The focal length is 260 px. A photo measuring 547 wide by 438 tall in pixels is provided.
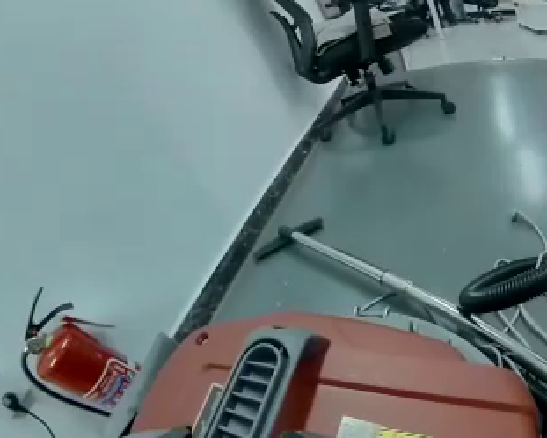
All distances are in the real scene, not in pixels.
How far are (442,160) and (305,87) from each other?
2.898 ft

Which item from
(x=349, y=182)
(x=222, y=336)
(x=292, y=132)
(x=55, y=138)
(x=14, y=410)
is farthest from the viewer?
(x=292, y=132)

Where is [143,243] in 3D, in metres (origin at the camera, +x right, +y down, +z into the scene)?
(-0.342, 0.052, 0.652)

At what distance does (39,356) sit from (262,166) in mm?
994

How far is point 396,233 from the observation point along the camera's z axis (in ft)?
2.565

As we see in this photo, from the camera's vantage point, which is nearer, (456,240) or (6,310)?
(6,310)

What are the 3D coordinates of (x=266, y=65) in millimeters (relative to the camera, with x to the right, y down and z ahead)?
(-17, -714, 1234)

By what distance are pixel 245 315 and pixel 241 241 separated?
0.959ft

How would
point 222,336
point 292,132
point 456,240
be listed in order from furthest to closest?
point 292,132 > point 456,240 > point 222,336

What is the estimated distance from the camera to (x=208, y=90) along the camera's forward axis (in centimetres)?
91.6

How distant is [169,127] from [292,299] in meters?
0.618

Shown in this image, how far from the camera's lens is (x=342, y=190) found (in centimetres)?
106.8

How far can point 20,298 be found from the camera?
38.2 centimetres

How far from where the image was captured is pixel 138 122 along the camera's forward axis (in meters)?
0.682

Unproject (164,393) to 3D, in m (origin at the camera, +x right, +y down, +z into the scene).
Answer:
(-0.068, 0.107, 0.133)

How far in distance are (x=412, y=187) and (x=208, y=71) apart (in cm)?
80.2

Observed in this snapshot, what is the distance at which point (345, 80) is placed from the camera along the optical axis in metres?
2.177

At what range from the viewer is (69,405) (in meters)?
0.389

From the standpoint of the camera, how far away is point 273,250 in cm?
91.7

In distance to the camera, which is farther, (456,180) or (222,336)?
(456,180)

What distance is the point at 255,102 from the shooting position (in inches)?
44.62

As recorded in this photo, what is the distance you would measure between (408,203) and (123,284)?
0.885 m
